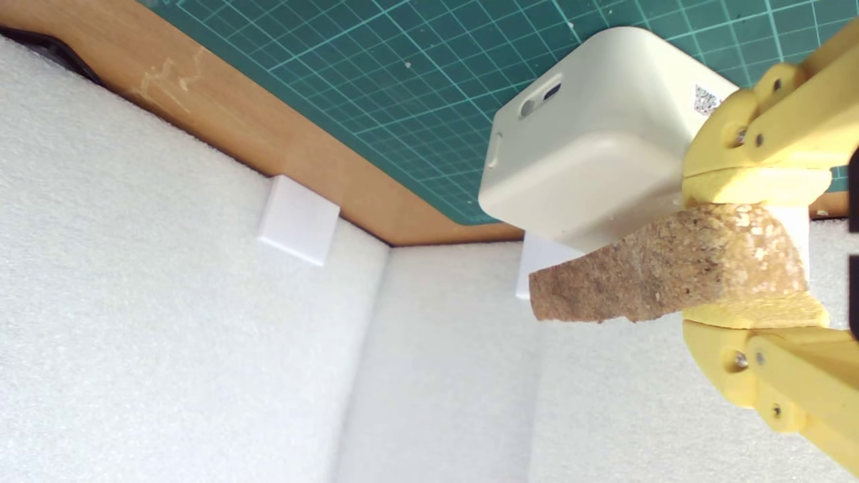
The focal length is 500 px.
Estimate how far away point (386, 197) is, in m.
0.468
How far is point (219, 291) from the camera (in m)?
0.439
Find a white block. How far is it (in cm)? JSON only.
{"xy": [590, 140], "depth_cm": 21.3}
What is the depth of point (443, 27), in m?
0.247
